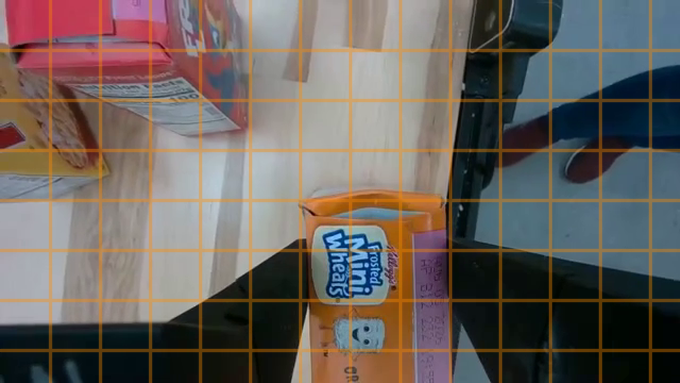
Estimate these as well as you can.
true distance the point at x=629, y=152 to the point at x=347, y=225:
134.1cm
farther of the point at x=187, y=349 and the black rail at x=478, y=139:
the black rail at x=478, y=139
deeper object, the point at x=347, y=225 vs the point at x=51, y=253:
the point at x=51, y=253
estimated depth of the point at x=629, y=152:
107.6cm
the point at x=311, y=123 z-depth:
22.2cm
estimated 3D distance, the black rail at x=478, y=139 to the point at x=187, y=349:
21.4cm
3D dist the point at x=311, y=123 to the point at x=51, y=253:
18.4cm
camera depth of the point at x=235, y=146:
21.9cm
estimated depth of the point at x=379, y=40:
22.3cm
